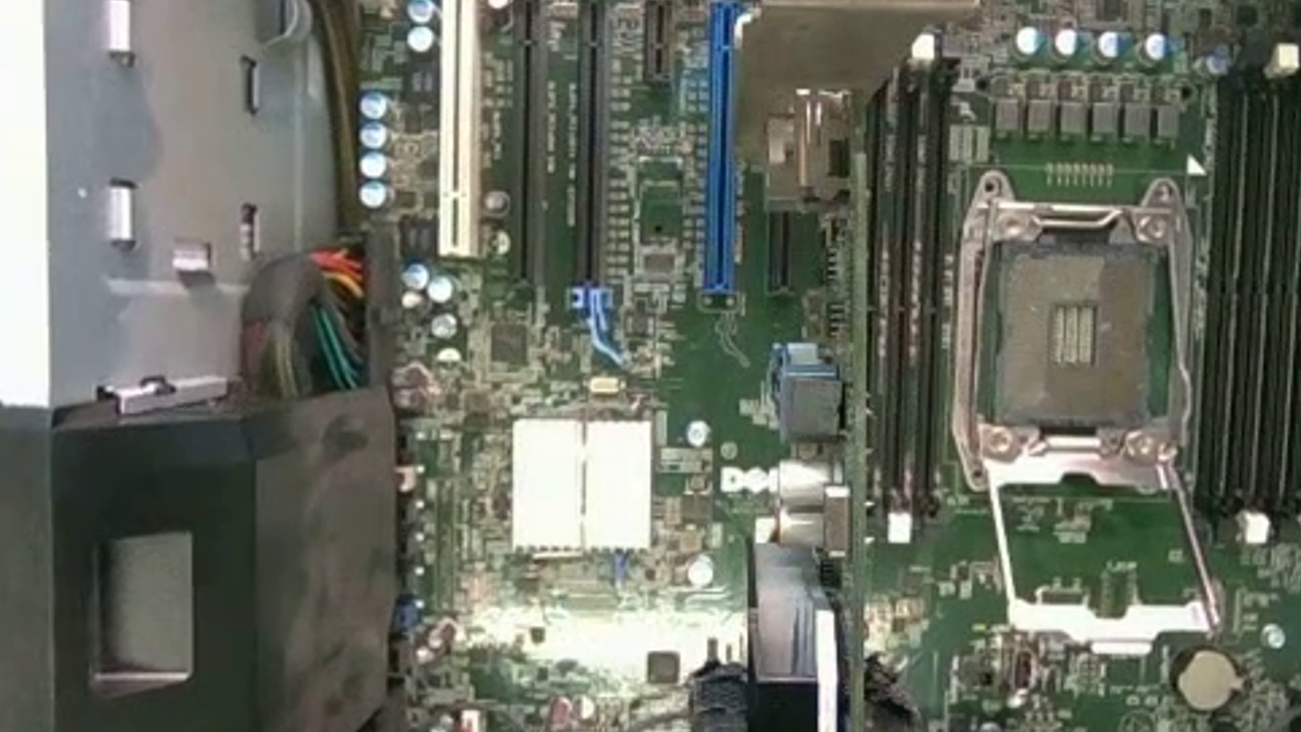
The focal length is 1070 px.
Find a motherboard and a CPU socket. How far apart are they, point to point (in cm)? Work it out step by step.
Motherboard: at (997, 349), depth ≈ 34.4 cm
CPU socket: at (1075, 290), depth ≈ 34.3 cm
Offset in the image plane ≈ 3.2 cm
Depth offset = 34.4 - 34.3 = 0.1 cm
Straight-line distance = sqrt(offset in the image plane^2 + depth offset^2) = sqrt(3.2^2 + 0.1^2) = 3.2 cm
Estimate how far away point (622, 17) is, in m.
0.336
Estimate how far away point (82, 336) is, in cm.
20.7
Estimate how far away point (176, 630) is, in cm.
21.8
